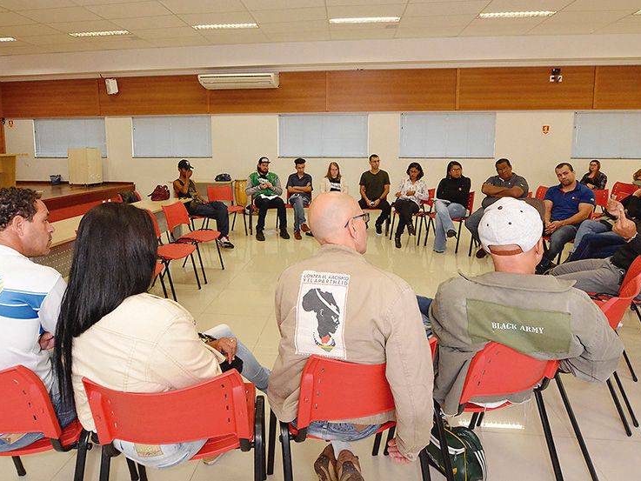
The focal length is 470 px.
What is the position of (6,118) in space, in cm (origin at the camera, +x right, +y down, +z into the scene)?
(-687, -266, 1019)

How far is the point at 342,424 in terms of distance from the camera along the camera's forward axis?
162 cm

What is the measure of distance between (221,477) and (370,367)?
988 mm

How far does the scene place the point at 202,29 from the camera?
764cm

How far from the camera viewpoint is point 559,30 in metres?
7.74

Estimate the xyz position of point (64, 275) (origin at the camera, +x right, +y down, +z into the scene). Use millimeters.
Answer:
(-2479, 337, 4523)

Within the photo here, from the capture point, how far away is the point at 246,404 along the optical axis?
4.54 ft

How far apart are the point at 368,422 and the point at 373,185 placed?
244 inches

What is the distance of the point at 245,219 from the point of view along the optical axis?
7968 millimetres

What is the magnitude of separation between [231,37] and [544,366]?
8.03 metres

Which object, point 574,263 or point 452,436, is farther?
point 574,263

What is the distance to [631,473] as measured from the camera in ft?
6.57

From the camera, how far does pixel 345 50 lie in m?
8.61

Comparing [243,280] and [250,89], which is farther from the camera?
[250,89]

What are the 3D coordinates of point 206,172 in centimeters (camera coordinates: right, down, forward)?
(-236, -140, 968)

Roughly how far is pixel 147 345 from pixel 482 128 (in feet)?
28.8

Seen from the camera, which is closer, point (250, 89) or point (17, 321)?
point (17, 321)

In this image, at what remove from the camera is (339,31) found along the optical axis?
308 inches

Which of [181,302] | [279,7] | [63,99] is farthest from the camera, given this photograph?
[63,99]

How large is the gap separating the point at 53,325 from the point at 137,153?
30.0 ft

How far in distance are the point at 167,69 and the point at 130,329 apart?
29.4 ft

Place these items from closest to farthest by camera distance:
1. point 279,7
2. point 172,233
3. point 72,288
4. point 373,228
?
point 72,288 → point 172,233 → point 279,7 → point 373,228

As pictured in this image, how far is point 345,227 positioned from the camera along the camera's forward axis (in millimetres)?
1644
